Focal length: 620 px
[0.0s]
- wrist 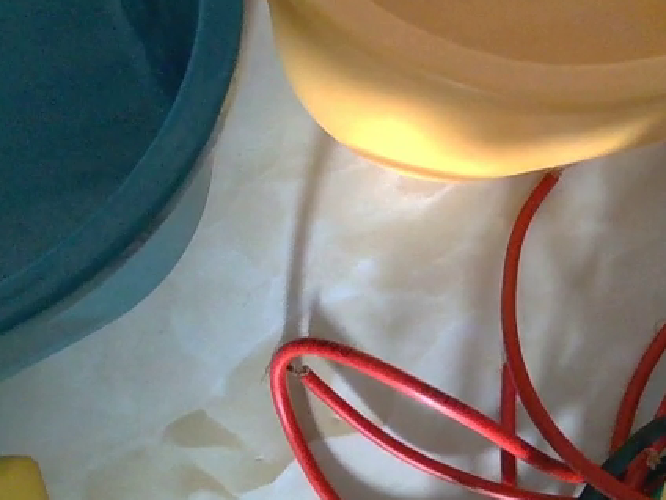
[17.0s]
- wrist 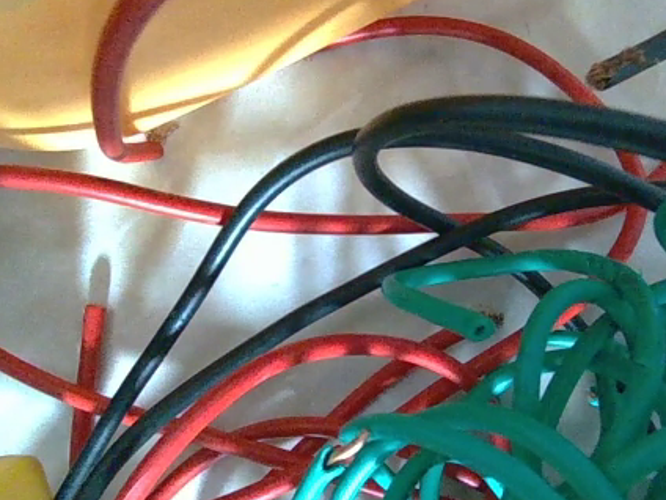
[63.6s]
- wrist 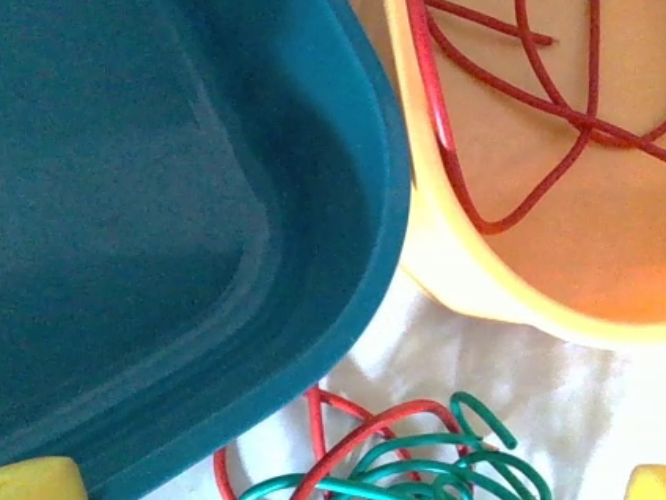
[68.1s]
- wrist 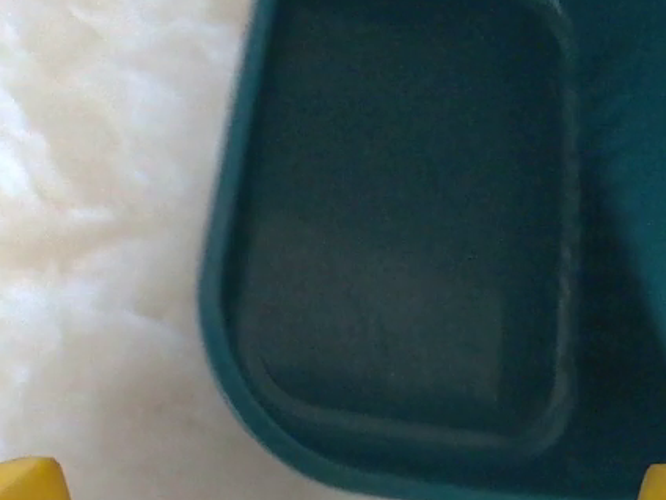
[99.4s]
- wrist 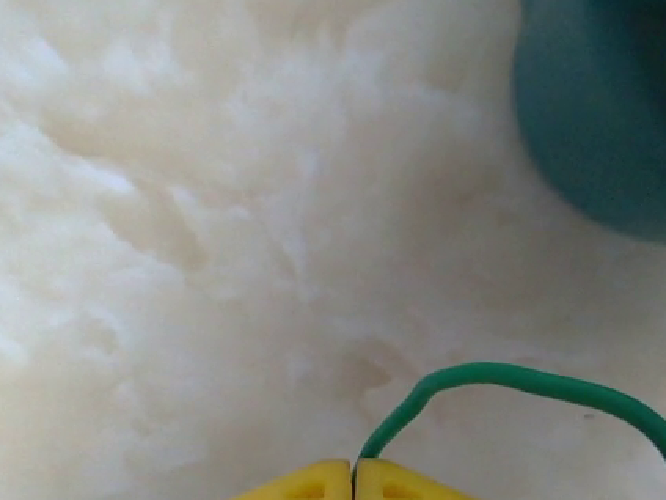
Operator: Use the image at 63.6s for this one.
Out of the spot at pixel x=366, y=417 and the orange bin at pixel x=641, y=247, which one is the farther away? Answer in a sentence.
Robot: Between the spot at pixel x=366, y=417 and the orange bin at pixel x=641, y=247, the object deeper in the scene is the orange bin at pixel x=641, y=247.
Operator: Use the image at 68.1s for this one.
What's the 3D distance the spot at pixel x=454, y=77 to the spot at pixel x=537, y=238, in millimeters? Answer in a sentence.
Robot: The Euclidean distance from the spot at pixel x=454, y=77 to the spot at pixel x=537, y=238 measures 77 millimeters.
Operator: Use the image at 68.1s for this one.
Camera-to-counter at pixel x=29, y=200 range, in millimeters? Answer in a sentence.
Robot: Seen from the camera, the counter at pixel x=29, y=200 lies at a depth of 205 millimeters.
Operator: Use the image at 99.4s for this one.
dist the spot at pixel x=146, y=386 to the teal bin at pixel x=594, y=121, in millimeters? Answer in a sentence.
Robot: The segment joining the spot at pixel x=146, y=386 and the teal bin at pixel x=594, y=121 has a length of 117 millimeters.
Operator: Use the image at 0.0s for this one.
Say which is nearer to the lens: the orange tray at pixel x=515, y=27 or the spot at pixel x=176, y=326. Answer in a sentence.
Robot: The orange tray at pixel x=515, y=27 and the spot at pixel x=176, y=326 differ in depth, and the closer of them is the spot at pixel x=176, y=326.
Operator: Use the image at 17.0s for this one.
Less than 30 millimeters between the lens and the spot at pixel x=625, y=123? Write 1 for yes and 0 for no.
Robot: 0
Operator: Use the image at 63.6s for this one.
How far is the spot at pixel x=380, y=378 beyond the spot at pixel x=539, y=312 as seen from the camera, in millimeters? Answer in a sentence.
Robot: Along the viewing axis, the spot at pixel x=380, y=378 lies beyond the spot at pixel x=539, y=312 by 57 millimeters.
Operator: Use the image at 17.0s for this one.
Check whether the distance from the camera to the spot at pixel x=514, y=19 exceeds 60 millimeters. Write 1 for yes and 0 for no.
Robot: 1
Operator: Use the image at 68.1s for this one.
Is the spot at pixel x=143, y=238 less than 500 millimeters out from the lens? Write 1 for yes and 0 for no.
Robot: 1
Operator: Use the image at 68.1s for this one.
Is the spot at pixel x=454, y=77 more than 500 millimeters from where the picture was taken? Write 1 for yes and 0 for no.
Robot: 0
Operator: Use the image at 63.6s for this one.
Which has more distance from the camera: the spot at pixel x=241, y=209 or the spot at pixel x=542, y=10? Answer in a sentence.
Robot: In terms of distance to the camera, between the spot at pixel x=542, y=10 and the spot at pixel x=241, y=209 the larger belongs to the spot at pixel x=542, y=10.
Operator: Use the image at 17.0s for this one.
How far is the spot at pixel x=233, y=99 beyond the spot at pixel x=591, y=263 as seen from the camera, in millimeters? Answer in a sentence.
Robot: Measured from the camera, the spot at pixel x=233, y=99 sits behind the spot at pixel x=591, y=263 by 29 millimeters.
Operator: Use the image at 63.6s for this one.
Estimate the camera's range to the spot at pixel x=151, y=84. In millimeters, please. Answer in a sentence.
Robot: In camera coordinates, the spot at pixel x=151, y=84 has a depth of 173 millimeters.
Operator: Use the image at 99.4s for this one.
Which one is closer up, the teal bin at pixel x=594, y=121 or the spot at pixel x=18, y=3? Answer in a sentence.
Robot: Of the spot at pixel x=18, y=3 and the teal bin at pixel x=594, y=121, the one nearer the lens is the teal bin at pixel x=594, y=121.
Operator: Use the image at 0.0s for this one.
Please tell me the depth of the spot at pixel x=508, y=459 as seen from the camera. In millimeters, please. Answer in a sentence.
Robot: The spot at pixel x=508, y=459 is at a depth of 131 millimeters.
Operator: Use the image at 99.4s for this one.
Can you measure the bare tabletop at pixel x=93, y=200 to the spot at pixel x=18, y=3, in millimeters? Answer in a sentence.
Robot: From the bare tabletop at pixel x=93, y=200 to the spot at pixel x=18, y=3 it is 52 millimeters.
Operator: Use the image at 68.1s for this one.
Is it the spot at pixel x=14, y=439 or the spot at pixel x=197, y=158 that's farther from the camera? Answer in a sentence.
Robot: Between the spot at pixel x=197, y=158 and the spot at pixel x=14, y=439, the one that lies farther from the camera is the spot at pixel x=197, y=158.
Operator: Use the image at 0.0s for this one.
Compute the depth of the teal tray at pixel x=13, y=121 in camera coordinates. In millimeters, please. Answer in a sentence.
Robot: The teal tray at pixel x=13, y=121 has a depth from the camera of 141 millimeters.
